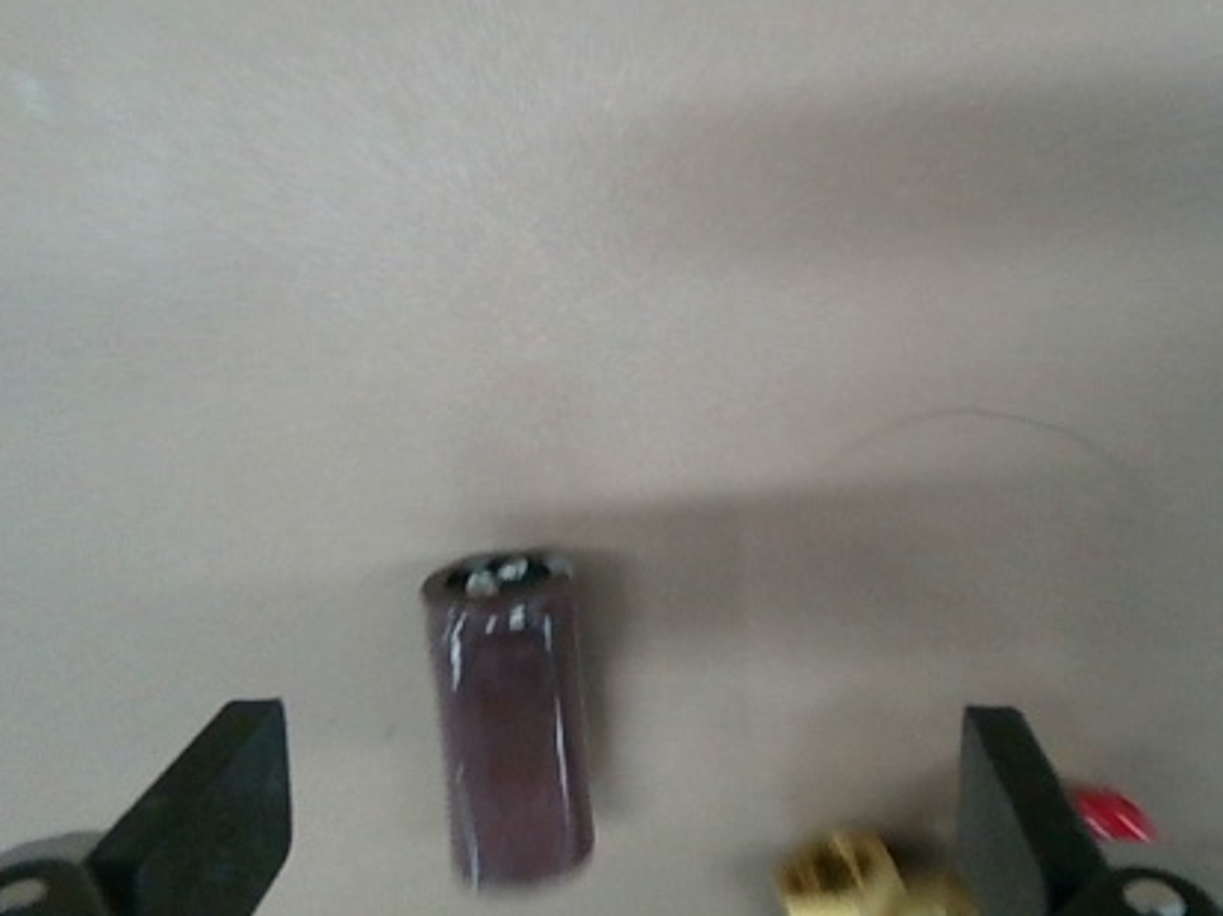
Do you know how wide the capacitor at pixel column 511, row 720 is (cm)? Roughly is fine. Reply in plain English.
The breadth of the capacitor at pixel column 511, row 720 is about 3 cm.
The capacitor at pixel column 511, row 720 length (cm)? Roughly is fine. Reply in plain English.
Along its longest axis, the capacitor at pixel column 511, row 720 measures 6 cm.
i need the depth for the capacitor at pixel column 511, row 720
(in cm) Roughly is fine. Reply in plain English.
The distance from the camera to the capacitor at pixel column 511, row 720 is 22 cm.
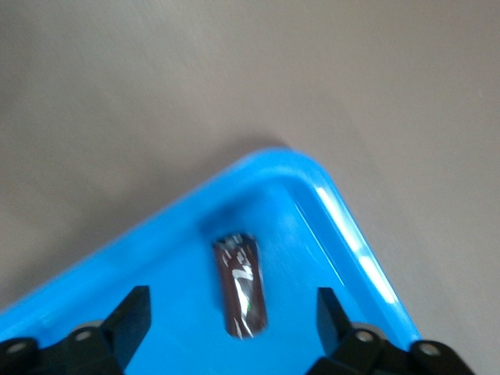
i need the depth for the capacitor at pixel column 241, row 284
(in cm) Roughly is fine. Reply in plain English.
The distance from the camera to the capacitor at pixel column 241, row 284 is 19 cm.
